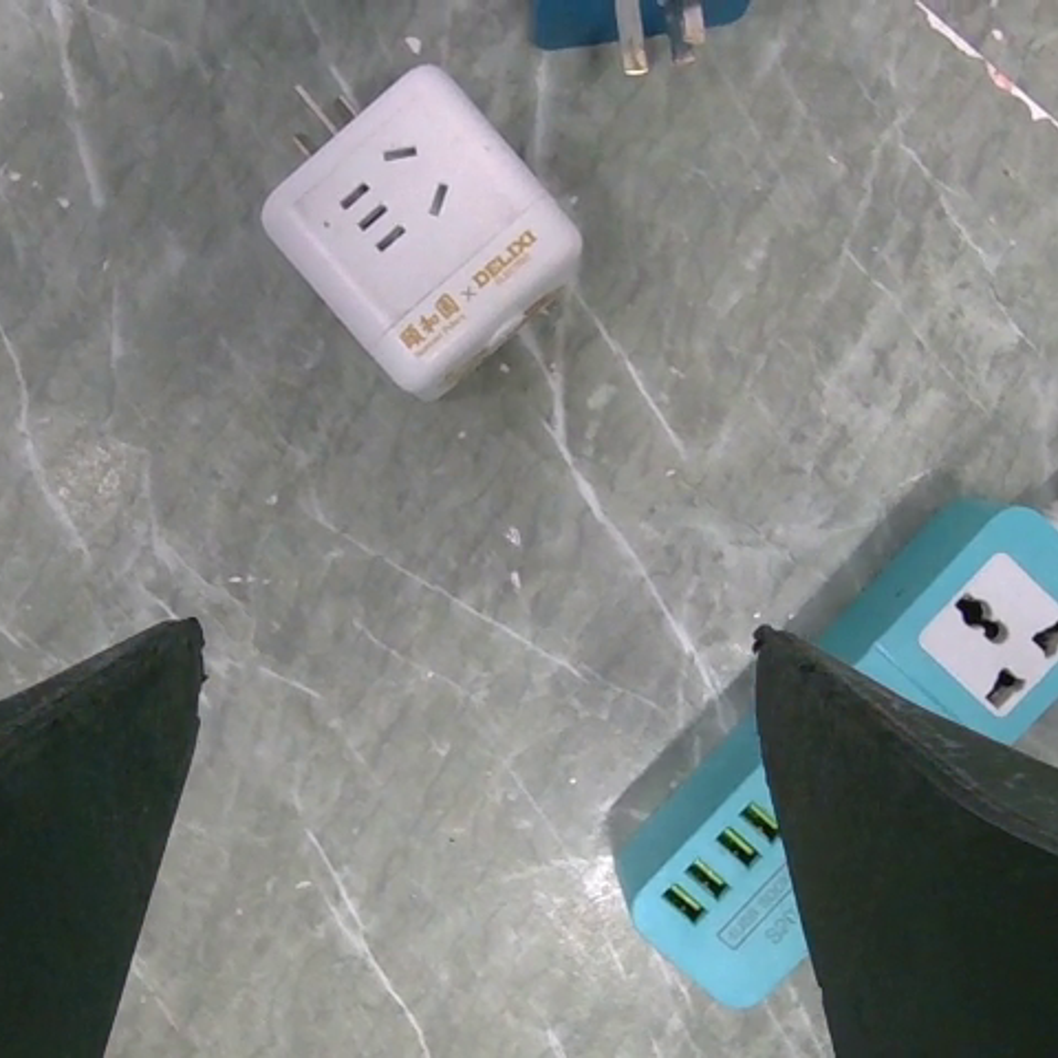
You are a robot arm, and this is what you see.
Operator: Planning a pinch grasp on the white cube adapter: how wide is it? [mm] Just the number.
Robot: 55
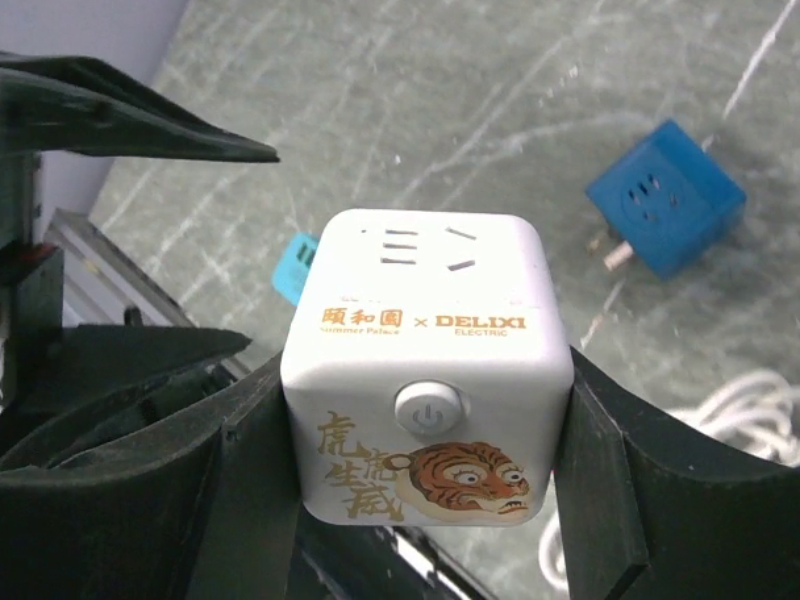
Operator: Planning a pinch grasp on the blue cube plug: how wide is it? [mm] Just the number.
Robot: 58
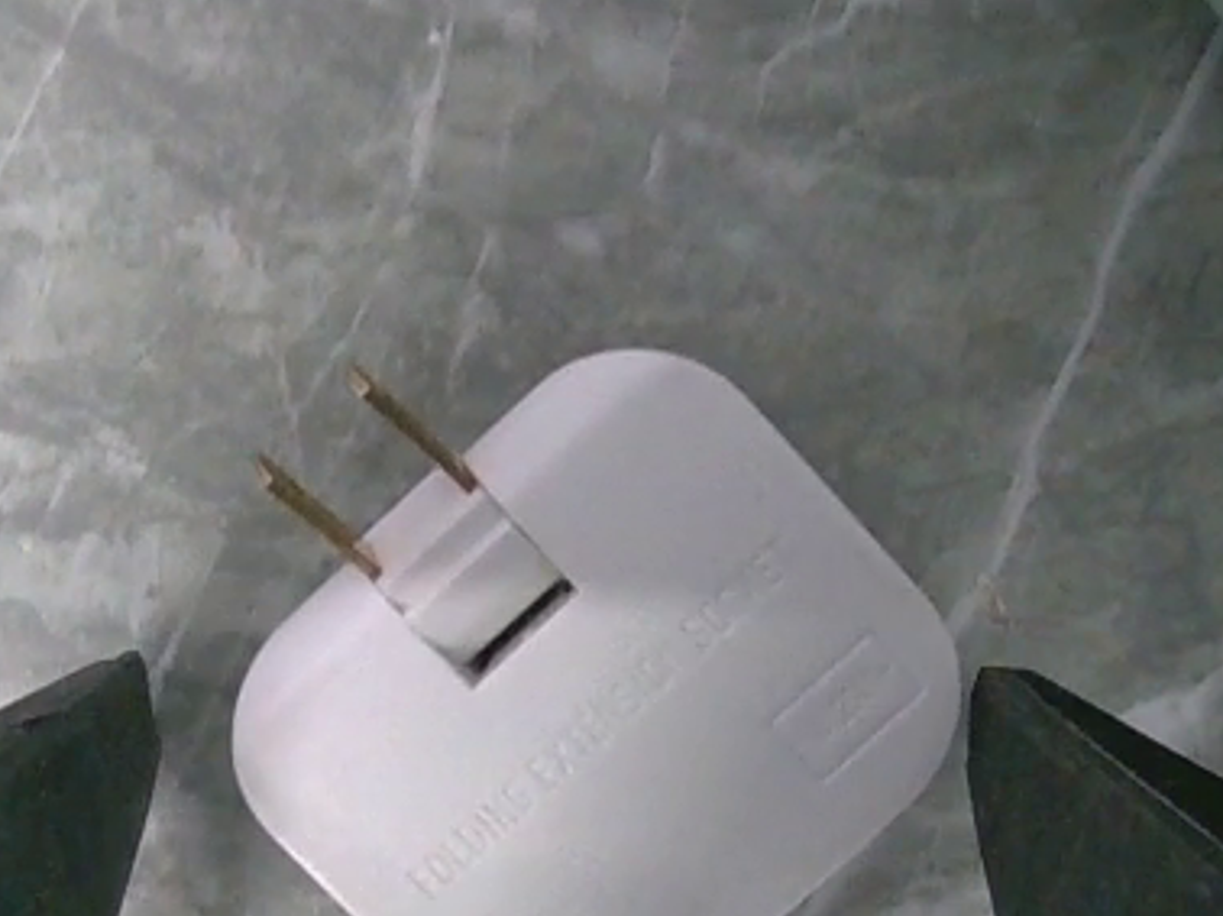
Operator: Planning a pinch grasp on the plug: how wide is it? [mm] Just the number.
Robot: 65
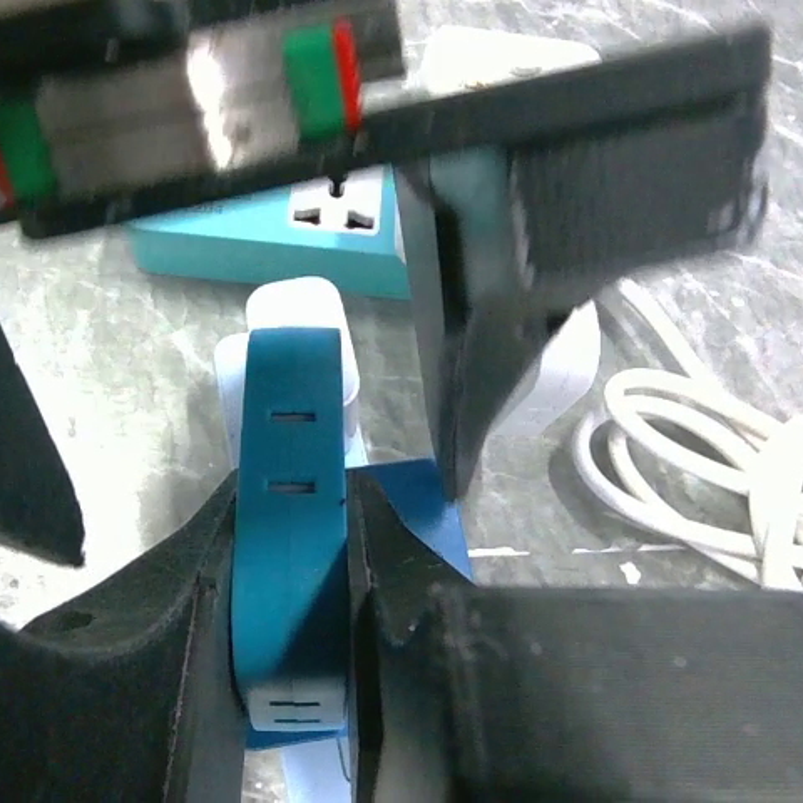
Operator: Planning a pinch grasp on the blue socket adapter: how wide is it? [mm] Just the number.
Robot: 16
